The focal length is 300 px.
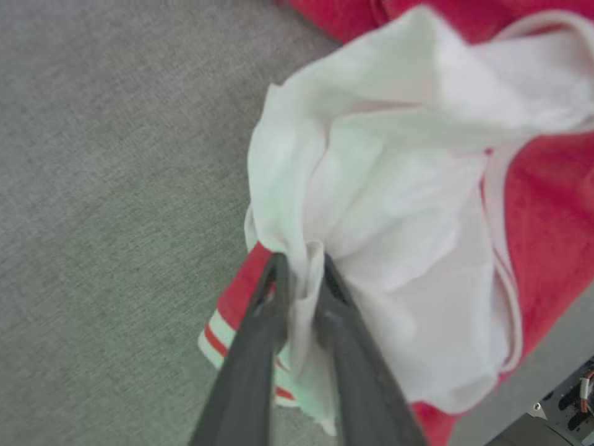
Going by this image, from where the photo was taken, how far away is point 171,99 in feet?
0.38

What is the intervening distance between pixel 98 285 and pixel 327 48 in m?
0.13

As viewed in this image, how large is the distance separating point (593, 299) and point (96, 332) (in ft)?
0.86

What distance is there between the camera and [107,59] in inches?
4.43

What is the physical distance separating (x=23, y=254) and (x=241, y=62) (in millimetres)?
111

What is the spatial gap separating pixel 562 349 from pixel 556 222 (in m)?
0.10

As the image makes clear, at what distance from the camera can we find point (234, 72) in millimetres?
120

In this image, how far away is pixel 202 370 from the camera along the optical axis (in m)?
0.13

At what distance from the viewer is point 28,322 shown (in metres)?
0.12

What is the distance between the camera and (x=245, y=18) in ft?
0.39

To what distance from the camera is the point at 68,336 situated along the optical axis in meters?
0.12

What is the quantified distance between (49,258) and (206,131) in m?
0.08

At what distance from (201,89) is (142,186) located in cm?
4.4

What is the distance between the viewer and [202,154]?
0.393 ft

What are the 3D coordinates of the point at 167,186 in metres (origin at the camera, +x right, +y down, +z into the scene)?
(-0.050, -0.014, 0.119)

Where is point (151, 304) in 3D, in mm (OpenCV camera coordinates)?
(-57, 32, 122)

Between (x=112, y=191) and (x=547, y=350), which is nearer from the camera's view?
(x=112, y=191)

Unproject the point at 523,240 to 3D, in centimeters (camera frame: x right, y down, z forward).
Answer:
(9.2, 0.7, 12.1)

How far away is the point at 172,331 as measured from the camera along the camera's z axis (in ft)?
0.41

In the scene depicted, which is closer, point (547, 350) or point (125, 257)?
point (125, 257)
